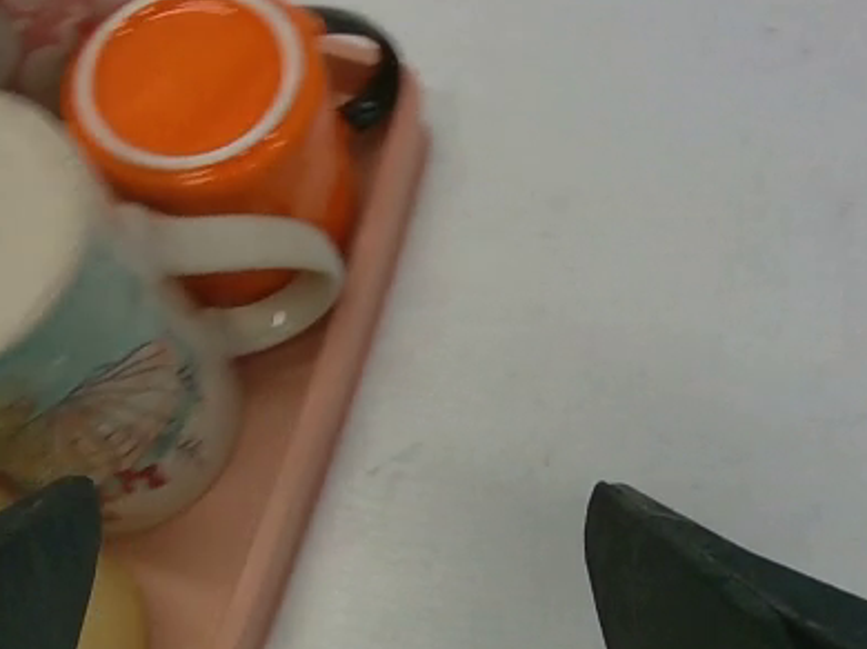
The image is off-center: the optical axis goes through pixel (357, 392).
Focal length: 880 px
Input: Suppose the fingertips of the gripper sit at the origin. Along the camera axes, x right, y down, z forward, where is the mug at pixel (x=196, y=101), in cm?
Output: (-4.6, -10.7, 11.6)
